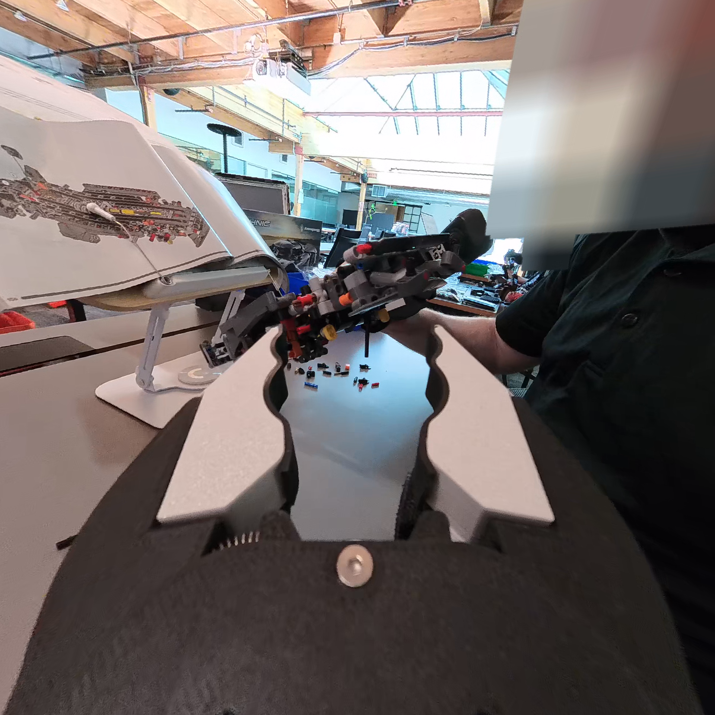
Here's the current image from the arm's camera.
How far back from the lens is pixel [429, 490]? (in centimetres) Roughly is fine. 7
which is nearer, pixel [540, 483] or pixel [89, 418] pixel [540, 483]
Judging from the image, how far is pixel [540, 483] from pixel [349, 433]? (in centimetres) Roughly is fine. 36
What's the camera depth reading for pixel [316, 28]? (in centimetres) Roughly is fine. 399
